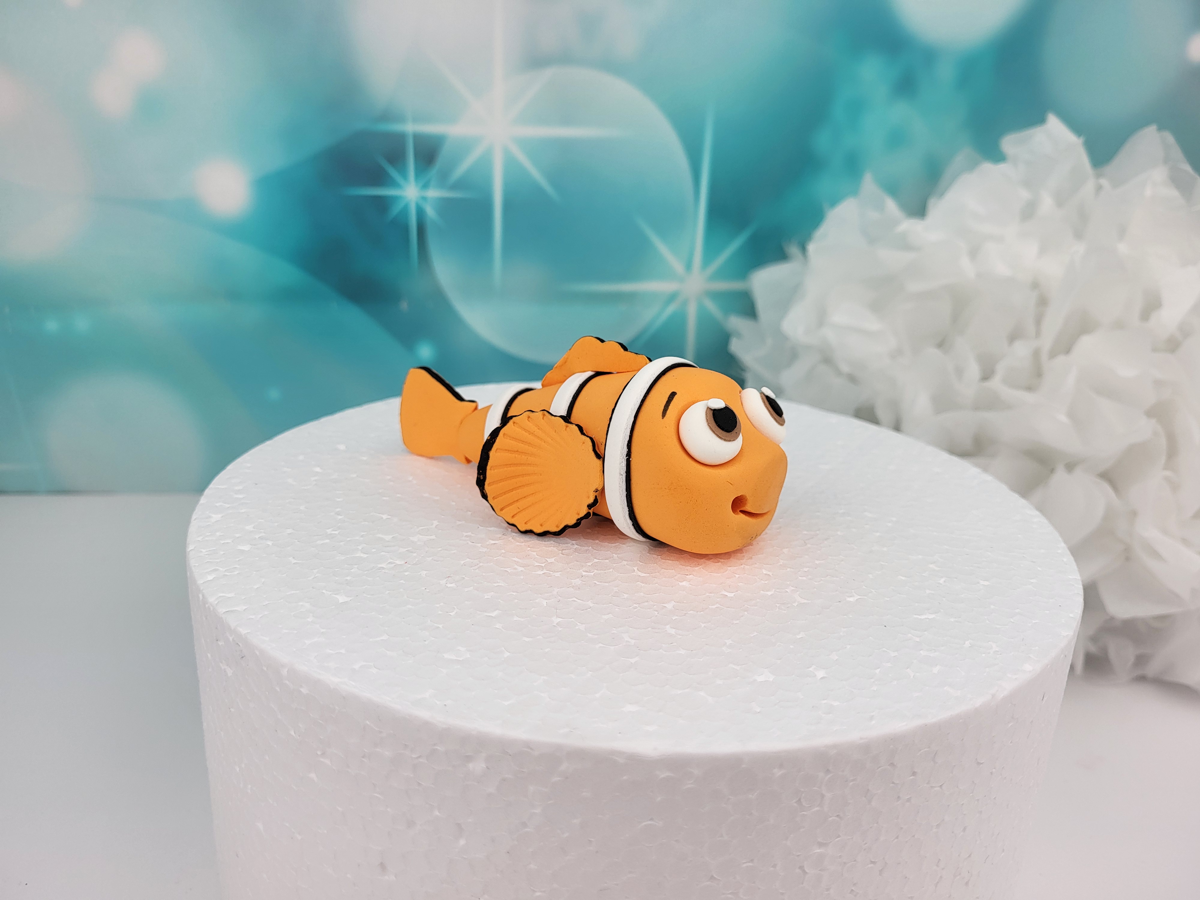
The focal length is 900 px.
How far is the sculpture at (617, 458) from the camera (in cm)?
20.0
